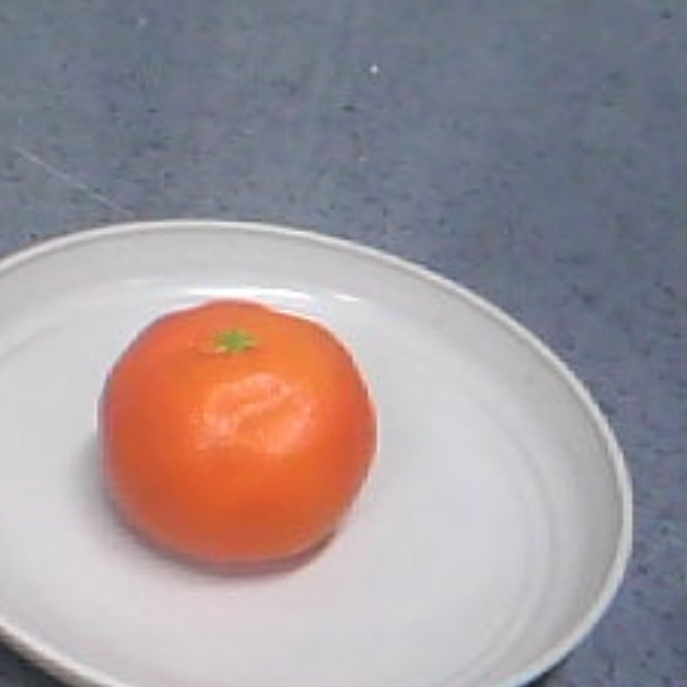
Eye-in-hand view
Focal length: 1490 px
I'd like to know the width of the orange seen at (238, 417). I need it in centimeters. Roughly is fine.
Roughly 7 centimetres.
